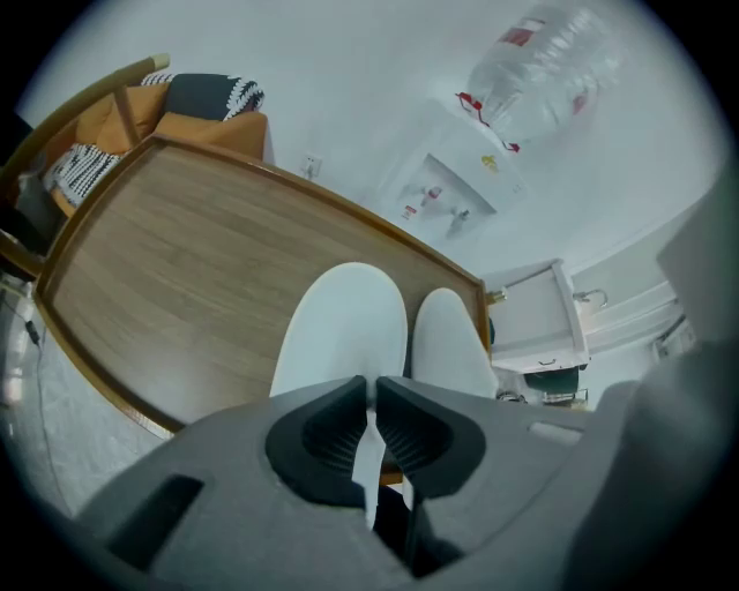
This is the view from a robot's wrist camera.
Q1. Find how much deeper pixel (439,234) is than pixel (277,245) in this image. Round it.
A1. 14 inches

Q2. does pixel (475,315) exceed 18 inches in distance from the camera
A2. No

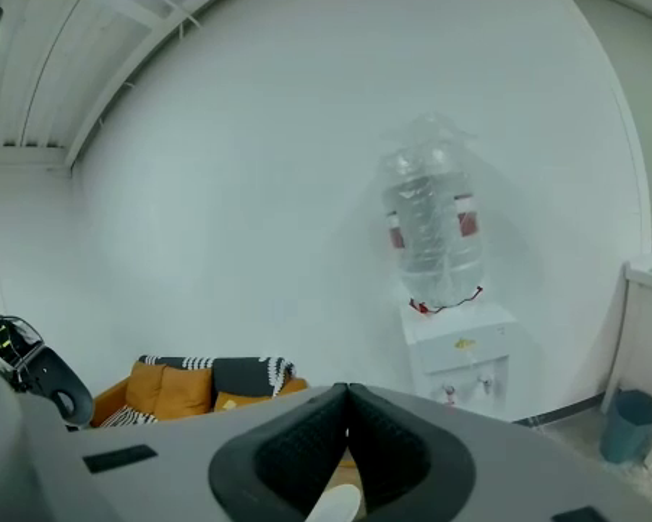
Q3. Find how much deeper pixel (232,373) is than pixel (344,480) in this image. Round it.
A3. 29 inches

Q4. does pixel (184,132) exceed 20 inches in distance from the camera
A4. Yes

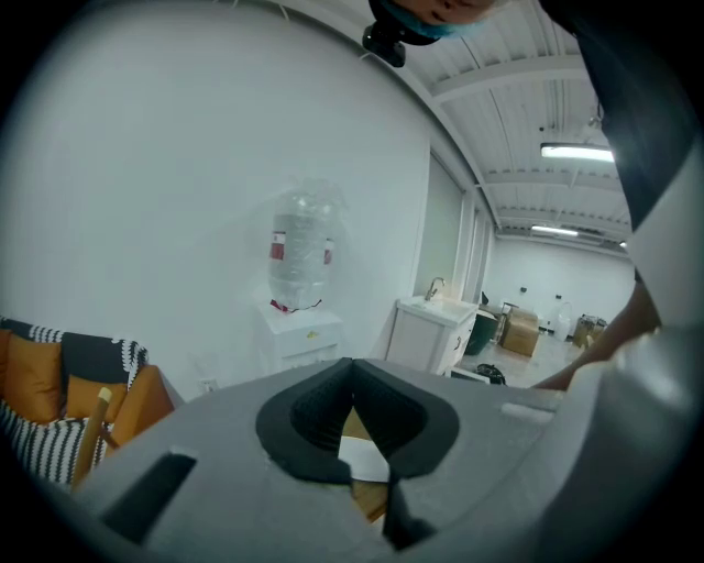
Q5. does pixel (443,242) exceed 48 inches in distance from the camera
A5. Yes

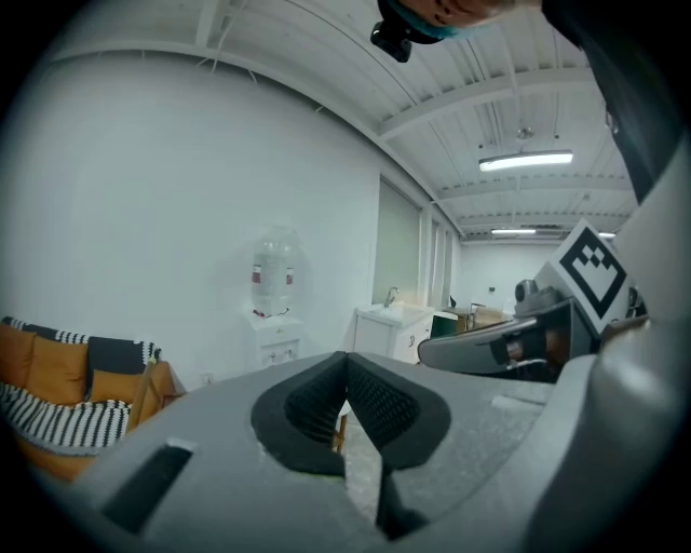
Q6. does pixel (332,227) exceed 80 inches in distance from the camera
A6. No

